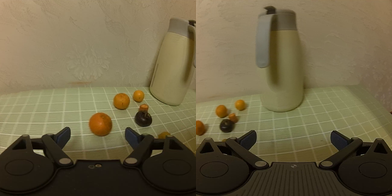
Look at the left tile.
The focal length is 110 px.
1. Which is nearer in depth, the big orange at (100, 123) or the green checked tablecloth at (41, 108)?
the big orange
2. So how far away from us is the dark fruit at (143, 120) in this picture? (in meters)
about 0.213 meters
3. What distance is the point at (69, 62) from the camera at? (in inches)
about 12.2 inches
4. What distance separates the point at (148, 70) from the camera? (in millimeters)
about 369 millimeters
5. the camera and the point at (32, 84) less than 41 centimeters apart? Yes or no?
yes
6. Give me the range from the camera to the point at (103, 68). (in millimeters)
about 340 millimeters
